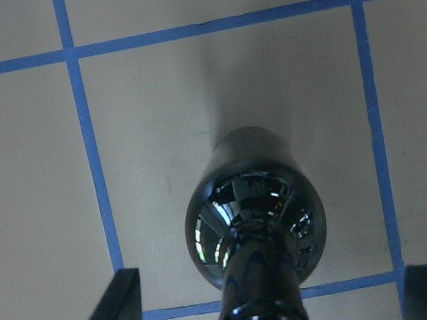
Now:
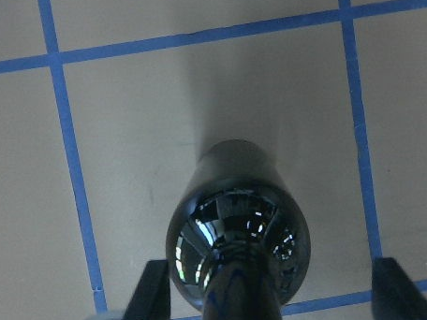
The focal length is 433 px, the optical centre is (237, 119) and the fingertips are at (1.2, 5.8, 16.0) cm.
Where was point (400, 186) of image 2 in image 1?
[415, 168]
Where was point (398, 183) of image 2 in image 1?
[413, 165]
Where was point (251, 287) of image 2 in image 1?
[269, 265]
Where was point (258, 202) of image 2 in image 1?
[274, 183]
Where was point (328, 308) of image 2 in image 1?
[347, 290]
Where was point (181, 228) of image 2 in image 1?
[199, 211]
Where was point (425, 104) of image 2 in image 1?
out of view
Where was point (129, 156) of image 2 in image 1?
[146, 147]
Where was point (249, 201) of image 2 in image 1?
[265, 182]
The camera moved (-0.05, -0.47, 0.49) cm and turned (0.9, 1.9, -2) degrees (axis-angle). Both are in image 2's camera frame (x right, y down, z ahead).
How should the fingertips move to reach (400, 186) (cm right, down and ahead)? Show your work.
Same point in image 1: (415, 168)
Lens distortion: small
With the camera's turn undone = (415, 168) rotated by (-0.9, -1.9, 2) degrees = (397, 180)
Parallax in y = 180 - 186 = -6 px, too small to triangulate
Depth by eye ≈ 36.7 cm
Right of the camera = (x - centre x) * depth / focal length = (400 - 237) * 36.7 / 433 = 13.8 cm
Down from the camera = (y - centre y) * depth / focal length = (186 - 119) * 36.7 / 433 = 5.7 cm
From the fingertips = (right, down, depth) - fingertips = (13.8, 5.7, 36.7) - (1.2, 5.8, 16.0) = (12.6, -0.1, 20.7) cm
Is that point where the fingertips would close? no
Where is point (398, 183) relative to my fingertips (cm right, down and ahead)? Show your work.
Same point in image 1: (413, 165)
Lens distortion: small
With the camera's turn undone = (413, 165) rotated by (-0.9, -1.9, 2) degrees = (395, 177)
Parallax in y = 177 - 183 = -6 px, too small to triangulate
Depth by eye ≈ 36.7 cm
Right of the camera = (x - centre x) * depth / focal length = (398 - 237) * 36.7 / 433 = 13.6 cm
Down from the camera = (y - centre y) * depth / focal length = (183 - 119) * 36.7 / 433 = 5.4 cm
From the fingertips = (right, down, depth) - fingertips = (13.6, 5.4, 36.7) - (1.2, 5.8, 16.0) = (12.4, -0.4, 20.7) cm
Is that point where the fingertips would close? no
